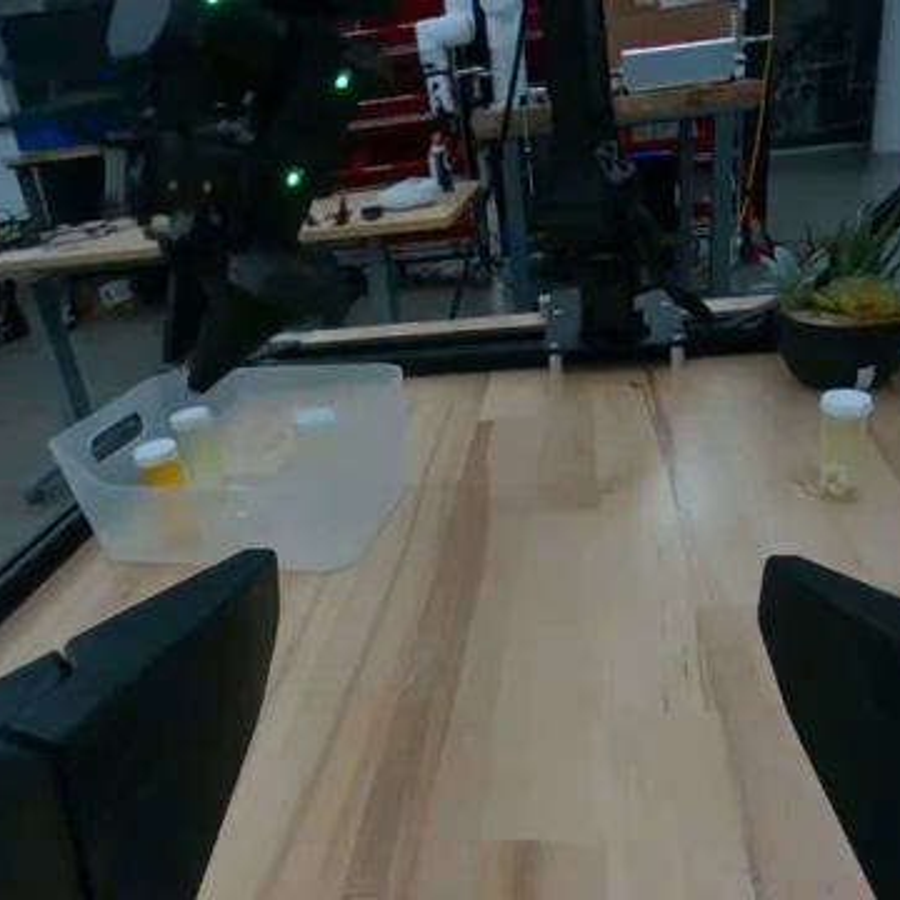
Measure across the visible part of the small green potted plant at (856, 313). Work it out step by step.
True size ≈ 11.9 cm
Edge pixels: (823, 239), (886, 378)
Size in pixels = sqrt((886 - 823)^2 + (378 - 239)^2) = 153 px
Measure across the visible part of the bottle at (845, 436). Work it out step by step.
True size ≈ 6.6 cm
Edge pixels: (844, 499), (847, 391)
Size in pixels = sqrt((847 - 844)^2 + (499 - 391)^2) = 108 px
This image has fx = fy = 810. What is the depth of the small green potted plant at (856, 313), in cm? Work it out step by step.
Depth = focal length * true size / size in pixels = 810 * 11.9 / 153 = 63.0 cm
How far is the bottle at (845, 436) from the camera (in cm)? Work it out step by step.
Depth = focal length * true size / size in pixels = 810 * 6.6 / 108 = 49.5 cm
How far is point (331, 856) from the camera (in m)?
0.29
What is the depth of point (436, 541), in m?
0.49
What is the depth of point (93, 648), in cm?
7.4
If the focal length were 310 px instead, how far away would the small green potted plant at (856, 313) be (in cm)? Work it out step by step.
Depth = focal length * true size / size in pixels = 310 * 11.9 / 153 = 24.1 cm
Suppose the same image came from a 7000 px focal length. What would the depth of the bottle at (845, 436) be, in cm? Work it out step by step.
Depth = focal length * true size / size in pixels = 7000 * 6.6 / 108 = 427.8 cm
